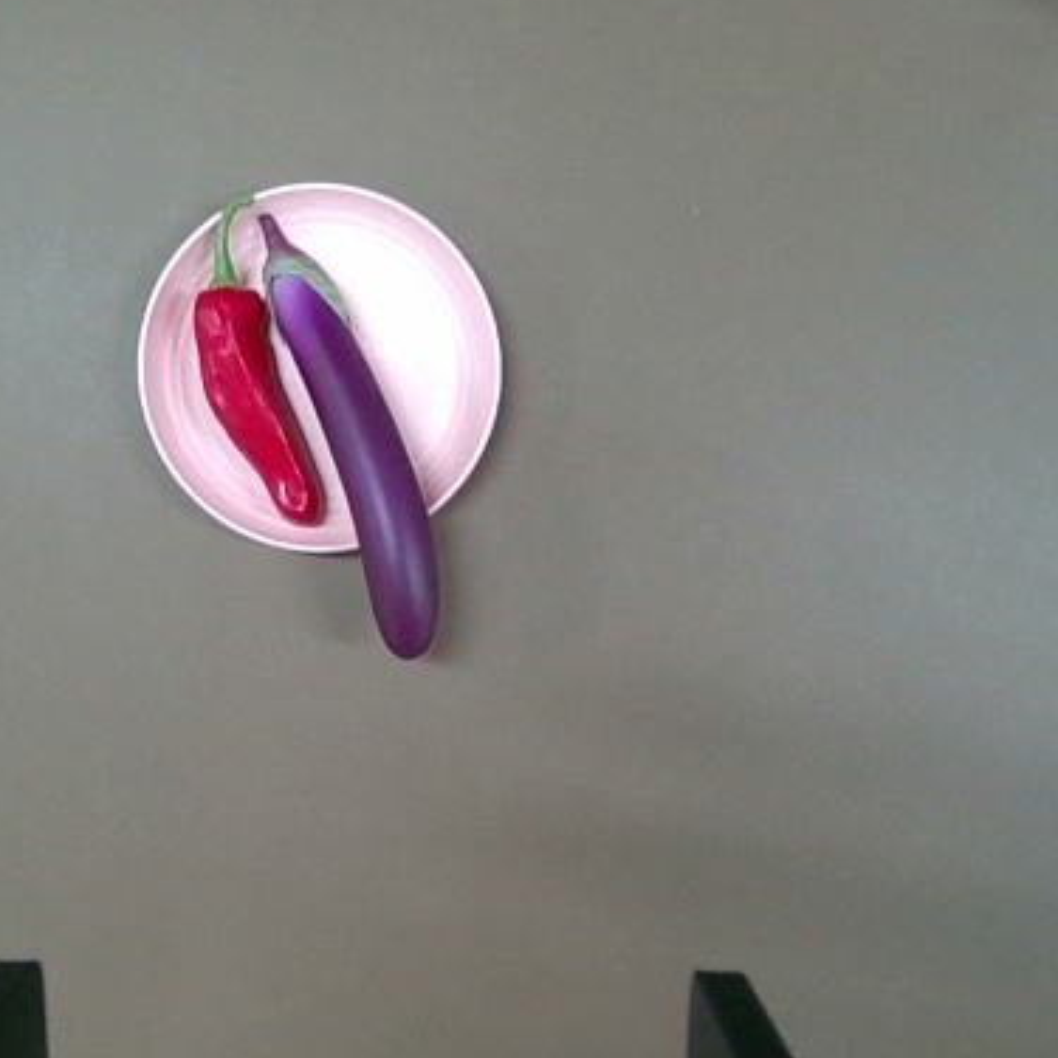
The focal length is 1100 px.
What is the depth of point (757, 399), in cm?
62.8
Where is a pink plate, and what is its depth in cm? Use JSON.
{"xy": [418, 306], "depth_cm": 61.2}
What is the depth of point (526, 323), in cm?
62.1
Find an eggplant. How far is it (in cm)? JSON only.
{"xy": [393, 537], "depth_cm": 56.7}
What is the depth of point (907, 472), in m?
0.63
